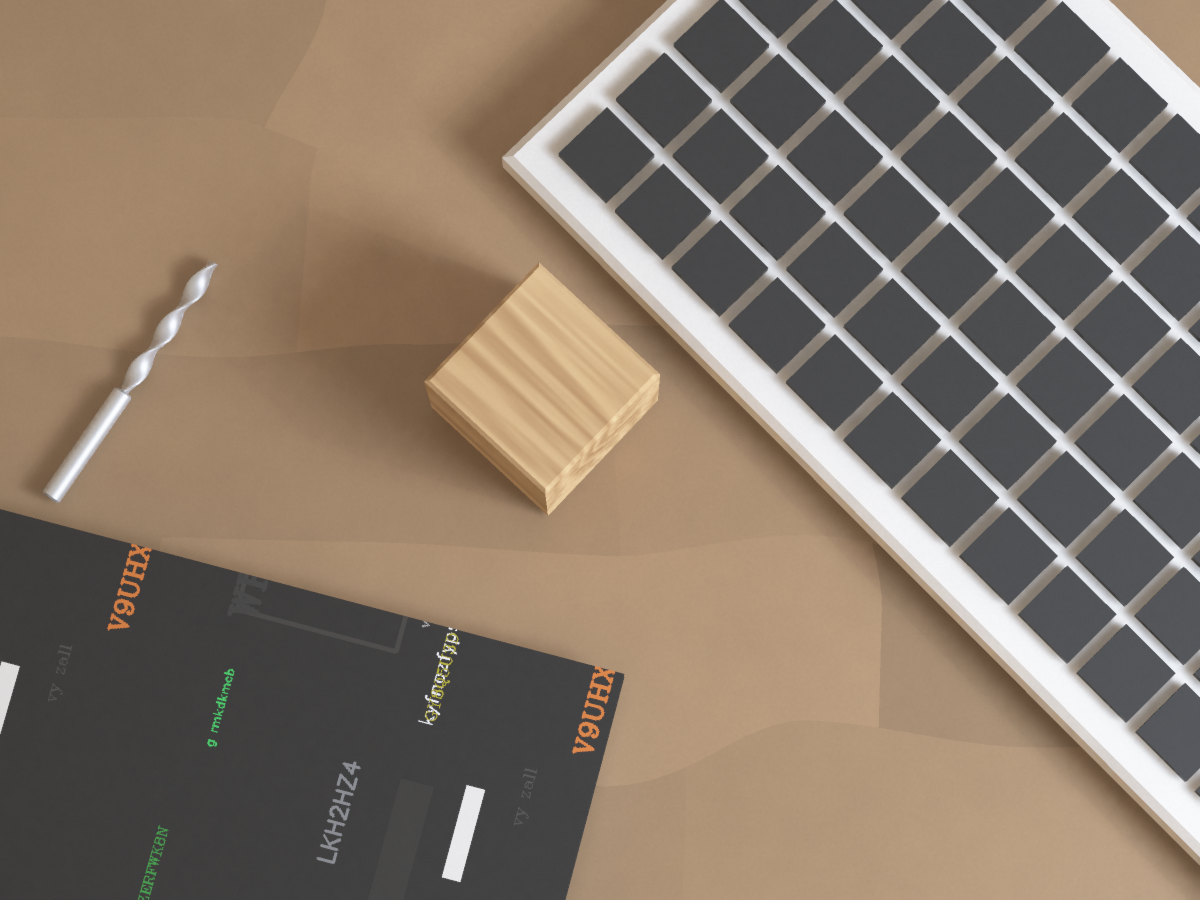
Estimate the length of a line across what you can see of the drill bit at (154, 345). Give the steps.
True size: about 6.8 cm
Edge pixels: (50, 497), (213, 262)
Size in pixels = sqrt((213 - 50)^2 + (497 - 262)^2) = 286 px
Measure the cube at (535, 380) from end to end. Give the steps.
True size: about 4.4 cm
Edge pixels: (477, 326), (609, 450)
Size in pixels = sqrt((609 - 477)^2 + (450 - 326)^2) = 181 px
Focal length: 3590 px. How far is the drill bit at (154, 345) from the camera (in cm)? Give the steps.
Distance = focal length * true size / size in pixels = 3590 * 6.8 / 286 = 85.4 cm
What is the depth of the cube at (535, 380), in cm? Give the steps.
Distance = focal length * true size / size in pixels = 3590 * 4.4 / 181 = 87.3 cm
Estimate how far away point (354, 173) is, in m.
0.859
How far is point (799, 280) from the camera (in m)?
0.838
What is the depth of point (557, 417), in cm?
81.2
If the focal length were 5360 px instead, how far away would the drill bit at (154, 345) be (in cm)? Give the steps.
Distance = focal length * true size / size in pixels = 5360 * 6.8 / 286 = 127.4 cm
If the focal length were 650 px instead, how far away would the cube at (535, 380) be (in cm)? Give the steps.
Distance = focal length * true size / size in pixels = 650 * 4.4 / 181 = 15.8 cm
